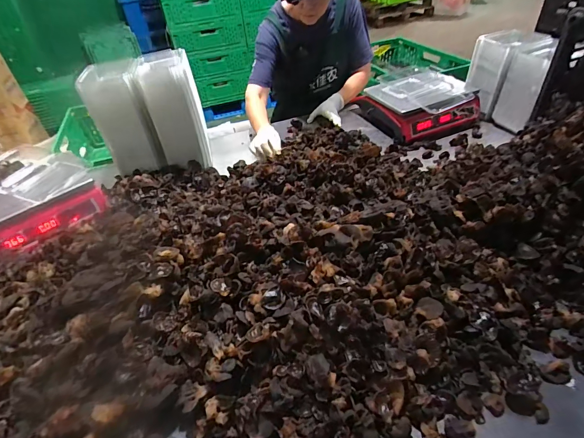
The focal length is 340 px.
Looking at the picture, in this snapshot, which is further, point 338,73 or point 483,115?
point 338,73

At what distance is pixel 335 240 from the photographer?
0.624 meters

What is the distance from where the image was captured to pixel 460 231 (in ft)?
2.225

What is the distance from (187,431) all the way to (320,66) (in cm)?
121.2

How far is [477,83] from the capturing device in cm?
118.6

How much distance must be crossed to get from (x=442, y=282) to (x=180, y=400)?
1.560ft

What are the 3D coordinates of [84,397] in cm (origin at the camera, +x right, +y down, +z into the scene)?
(-30.0, 25.8, 49.2)

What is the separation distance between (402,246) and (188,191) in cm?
60.6

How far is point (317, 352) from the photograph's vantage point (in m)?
0.536

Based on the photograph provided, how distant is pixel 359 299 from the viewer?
55.9 centimetres

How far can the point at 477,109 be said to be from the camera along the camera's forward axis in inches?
46.83

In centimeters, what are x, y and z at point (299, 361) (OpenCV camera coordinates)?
(1.1, 21.9, 52.3)

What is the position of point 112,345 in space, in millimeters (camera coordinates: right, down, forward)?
(-285, 201, 543)

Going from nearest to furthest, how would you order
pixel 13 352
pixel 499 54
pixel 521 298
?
pixel 13 352
pixel 521 298
pixel 499 54

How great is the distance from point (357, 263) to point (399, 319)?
11.4cm

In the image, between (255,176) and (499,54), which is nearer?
(255,176)

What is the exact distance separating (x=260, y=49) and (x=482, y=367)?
3.669 feet

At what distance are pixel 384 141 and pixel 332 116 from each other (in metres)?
0.203

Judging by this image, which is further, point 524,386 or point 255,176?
point 255,176

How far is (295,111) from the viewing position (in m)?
1.402

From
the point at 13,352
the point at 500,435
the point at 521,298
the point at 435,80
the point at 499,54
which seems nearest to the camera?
the point at 500,435

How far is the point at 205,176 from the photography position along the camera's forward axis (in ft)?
3.167

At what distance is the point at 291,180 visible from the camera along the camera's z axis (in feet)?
2.674
